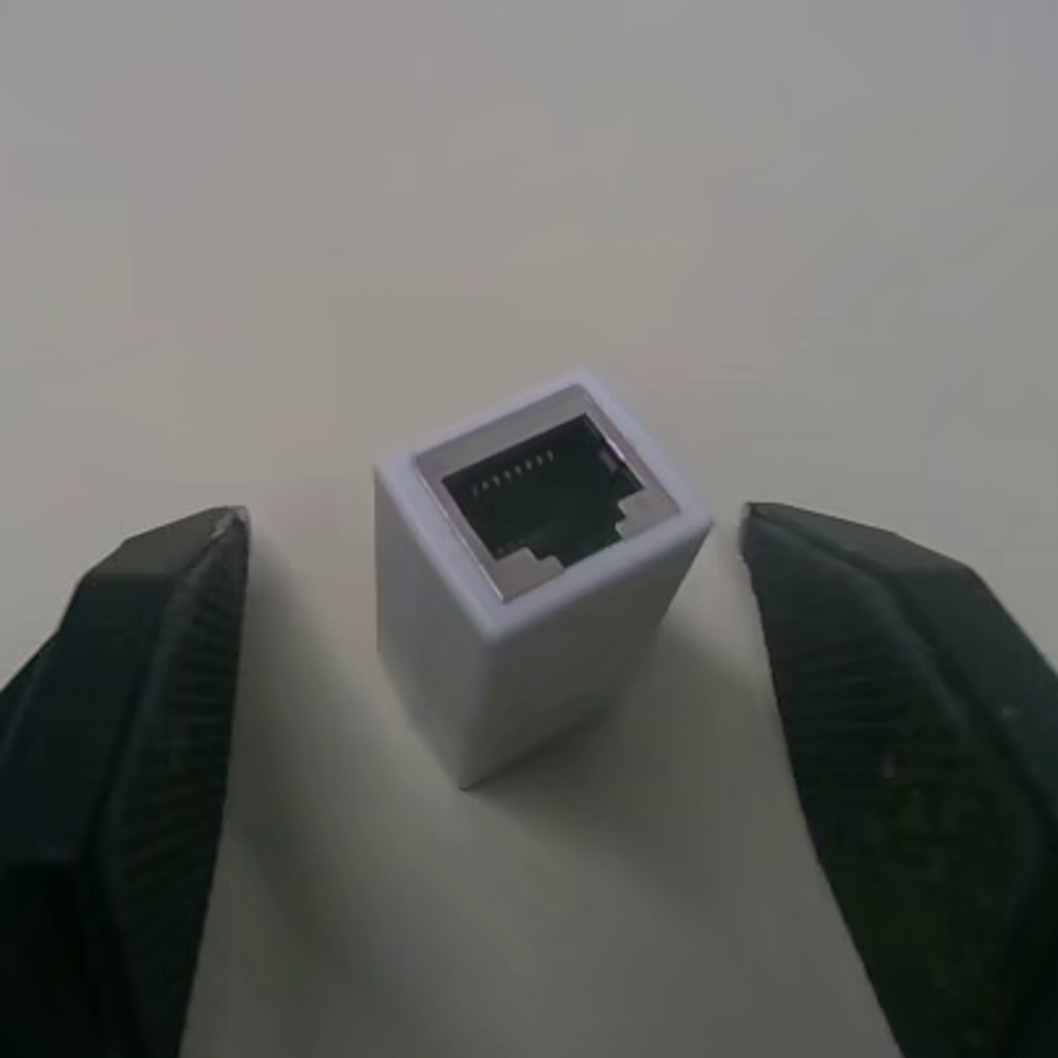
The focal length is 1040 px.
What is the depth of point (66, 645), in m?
0.07
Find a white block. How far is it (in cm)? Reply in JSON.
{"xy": [540, 532], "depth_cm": 8.2}
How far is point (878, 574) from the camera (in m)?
0.08
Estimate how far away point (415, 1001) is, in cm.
8.7
